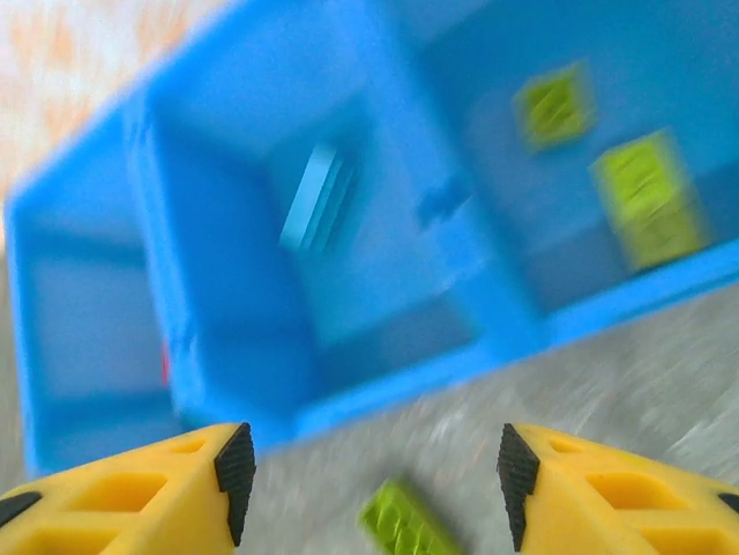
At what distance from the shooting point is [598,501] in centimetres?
6.1

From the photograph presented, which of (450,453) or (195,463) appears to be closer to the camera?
(195,463)

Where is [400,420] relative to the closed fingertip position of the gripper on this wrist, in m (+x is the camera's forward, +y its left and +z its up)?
(0.201, -0.016, -0.060)

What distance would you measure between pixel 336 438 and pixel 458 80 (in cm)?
25.9

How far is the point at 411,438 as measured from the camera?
0.29 meters

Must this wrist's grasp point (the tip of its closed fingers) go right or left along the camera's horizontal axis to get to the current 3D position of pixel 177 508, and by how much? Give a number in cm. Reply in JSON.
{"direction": "left", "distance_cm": 2.7}

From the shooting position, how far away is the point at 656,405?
23.3cm

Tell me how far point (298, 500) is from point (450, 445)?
0.12m

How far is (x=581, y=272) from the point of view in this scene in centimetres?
25.6

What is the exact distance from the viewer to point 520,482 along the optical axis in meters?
0.08

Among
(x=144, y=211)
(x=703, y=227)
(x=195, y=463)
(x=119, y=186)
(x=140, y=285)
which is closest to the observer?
(x=195, y=463)

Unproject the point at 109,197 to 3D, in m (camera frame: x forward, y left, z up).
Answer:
(0.356, 0.211, 0.061)

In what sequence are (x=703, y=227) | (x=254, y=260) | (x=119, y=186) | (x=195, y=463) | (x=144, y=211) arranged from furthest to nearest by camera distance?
(x=119, y=186) → (x=254, y=260) → (x=144, y=211) → (x=703, y=227) → (x=195, y=463)

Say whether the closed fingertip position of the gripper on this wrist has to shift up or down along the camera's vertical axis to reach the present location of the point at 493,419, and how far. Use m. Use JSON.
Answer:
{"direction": "down", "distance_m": 0.051}

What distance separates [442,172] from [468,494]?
0.20 metres

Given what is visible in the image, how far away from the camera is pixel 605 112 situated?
0.26m

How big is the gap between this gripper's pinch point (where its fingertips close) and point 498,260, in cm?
10.4

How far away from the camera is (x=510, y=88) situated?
28.7cm

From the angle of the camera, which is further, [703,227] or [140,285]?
[140,285]

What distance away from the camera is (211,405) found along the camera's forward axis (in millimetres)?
229

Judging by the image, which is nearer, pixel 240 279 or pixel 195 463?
pixel 195 463

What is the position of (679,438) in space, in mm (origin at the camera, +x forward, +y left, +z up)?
(227, -155, -84)

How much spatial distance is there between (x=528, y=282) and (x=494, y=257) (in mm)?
104

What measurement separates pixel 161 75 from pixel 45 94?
232mm

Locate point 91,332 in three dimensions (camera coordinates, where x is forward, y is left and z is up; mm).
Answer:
(346, 219, -45)

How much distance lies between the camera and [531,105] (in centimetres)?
26.8

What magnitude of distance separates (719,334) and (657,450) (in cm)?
6.7
